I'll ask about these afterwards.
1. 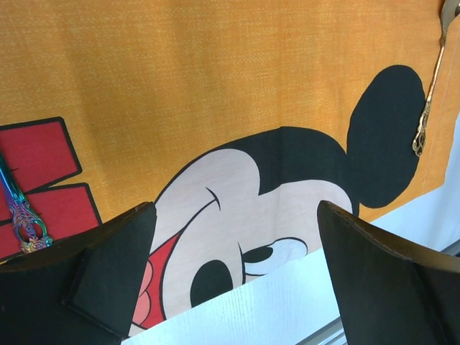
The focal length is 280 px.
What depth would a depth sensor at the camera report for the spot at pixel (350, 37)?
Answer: 224 millimeters
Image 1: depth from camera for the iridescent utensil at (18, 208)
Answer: 154 millimeters
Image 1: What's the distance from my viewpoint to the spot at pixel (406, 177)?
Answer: 344 millimeters
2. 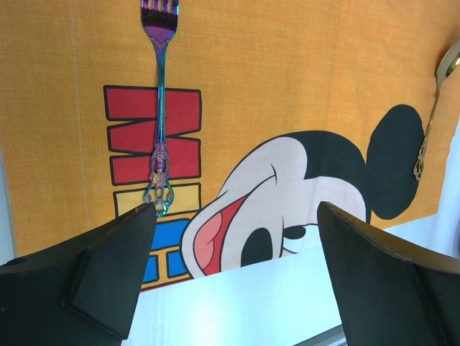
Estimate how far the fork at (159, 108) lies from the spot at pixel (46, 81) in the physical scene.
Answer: 75 millimeters
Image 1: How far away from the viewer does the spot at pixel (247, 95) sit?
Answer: 196 millimeters
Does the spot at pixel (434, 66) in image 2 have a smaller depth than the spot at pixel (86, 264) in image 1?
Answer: nope
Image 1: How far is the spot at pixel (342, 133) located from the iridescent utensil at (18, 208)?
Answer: 250 millimeters
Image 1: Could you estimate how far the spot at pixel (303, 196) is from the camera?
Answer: 262 millimeters
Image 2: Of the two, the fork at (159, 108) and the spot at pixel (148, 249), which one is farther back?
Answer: the fork at (159, 108)
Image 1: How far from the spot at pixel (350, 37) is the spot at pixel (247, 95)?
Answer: 105 millimeters
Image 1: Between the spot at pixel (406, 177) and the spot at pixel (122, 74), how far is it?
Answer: 339 millimeters
